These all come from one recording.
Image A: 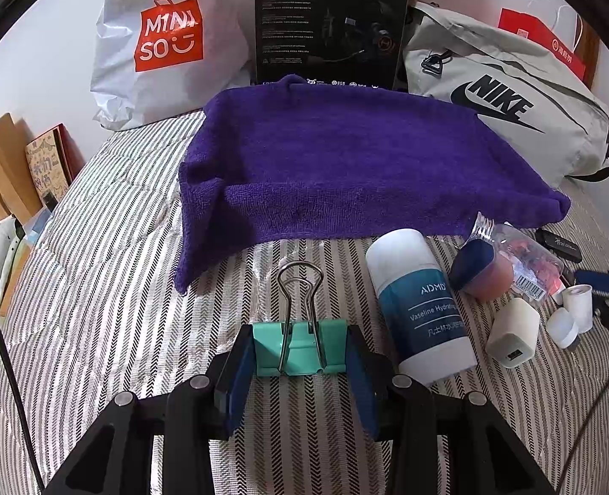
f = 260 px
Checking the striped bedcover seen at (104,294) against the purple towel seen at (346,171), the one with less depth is the striped bedcover.
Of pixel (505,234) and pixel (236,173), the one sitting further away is pixel (236,173).
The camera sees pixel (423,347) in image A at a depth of 93 mm.
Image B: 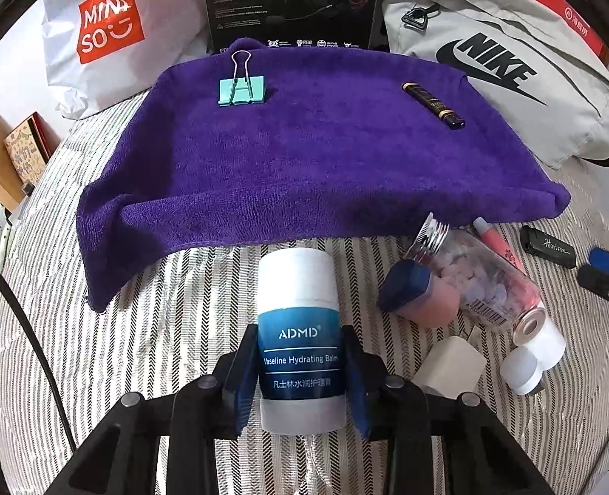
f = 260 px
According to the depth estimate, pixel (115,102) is 240 mm from the camera.
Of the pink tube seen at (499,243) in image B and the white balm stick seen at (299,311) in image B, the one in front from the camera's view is the white balm stick.
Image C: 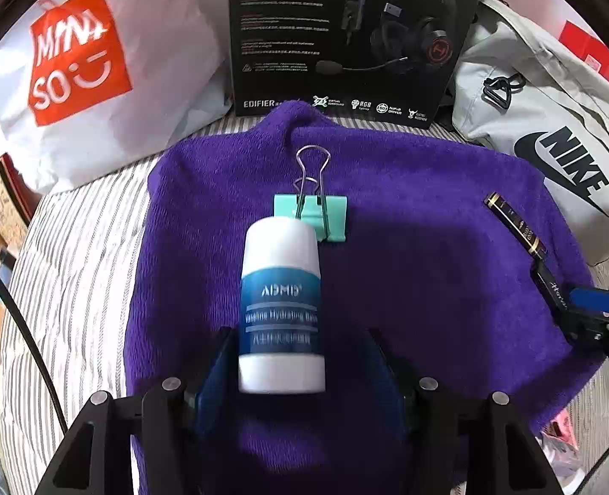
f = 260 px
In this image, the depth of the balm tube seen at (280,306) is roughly 97 mm.
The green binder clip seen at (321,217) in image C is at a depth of 148 mm.
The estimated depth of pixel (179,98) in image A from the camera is 273 mm.
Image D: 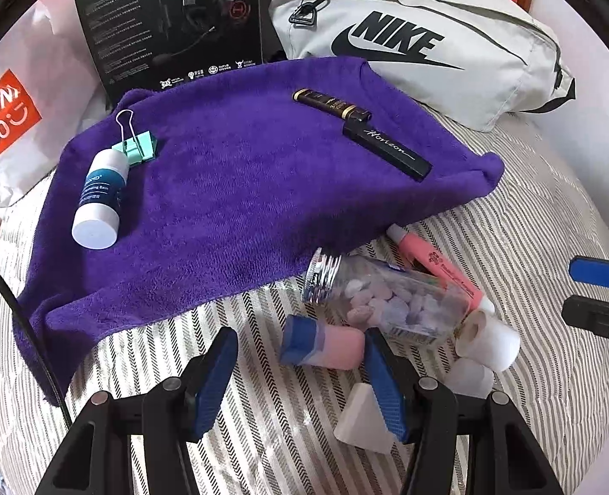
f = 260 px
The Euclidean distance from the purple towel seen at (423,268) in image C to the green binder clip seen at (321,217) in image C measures 71 mm.
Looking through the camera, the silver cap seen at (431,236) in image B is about 120 mm away.
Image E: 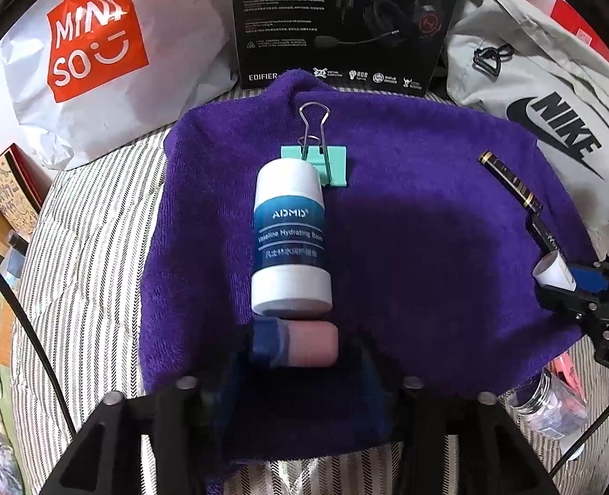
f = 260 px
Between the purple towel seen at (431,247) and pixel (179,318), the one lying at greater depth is the purple towel seen at (431,247).
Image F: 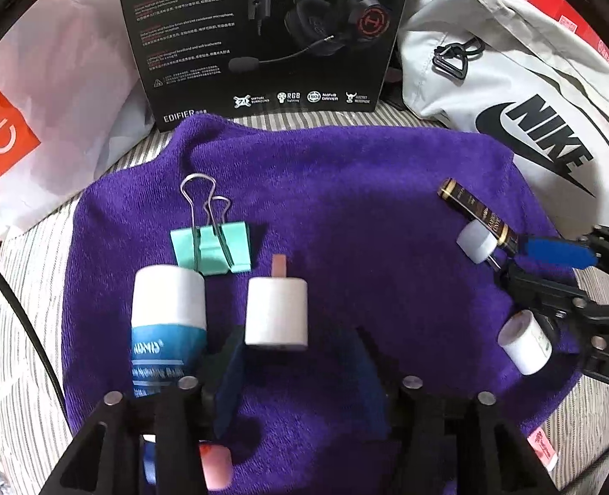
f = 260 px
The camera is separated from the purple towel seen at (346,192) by 171 mm.
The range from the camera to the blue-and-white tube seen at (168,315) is 93 mm.
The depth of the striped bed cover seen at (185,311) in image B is 129 mm.
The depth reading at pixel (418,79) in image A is 319 mm.
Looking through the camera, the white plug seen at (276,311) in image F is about 105 mm away.
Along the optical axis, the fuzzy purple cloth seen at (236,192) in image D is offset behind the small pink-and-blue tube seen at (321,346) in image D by 74 mm.
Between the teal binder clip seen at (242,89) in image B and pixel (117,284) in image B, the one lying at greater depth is the teal binder clip seen at (242,89) in image B.
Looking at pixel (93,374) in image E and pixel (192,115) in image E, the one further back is pixel (192,115) in image E.
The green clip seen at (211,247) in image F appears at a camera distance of 130 mm.
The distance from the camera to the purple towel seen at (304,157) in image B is 175 mm.
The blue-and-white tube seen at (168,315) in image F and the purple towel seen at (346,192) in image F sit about 131 mm from each other.
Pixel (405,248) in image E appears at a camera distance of 149 mm.
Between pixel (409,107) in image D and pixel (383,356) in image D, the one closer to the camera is pixel (383,356) in image D.
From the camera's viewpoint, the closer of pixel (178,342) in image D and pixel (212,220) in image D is pixel (178,342) in image D.
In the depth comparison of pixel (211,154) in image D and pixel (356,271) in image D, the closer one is pixel (356,271) in image D.
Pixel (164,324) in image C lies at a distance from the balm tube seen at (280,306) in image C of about 52 mm.
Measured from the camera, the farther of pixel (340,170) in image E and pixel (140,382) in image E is pixel (340,170) in image E.
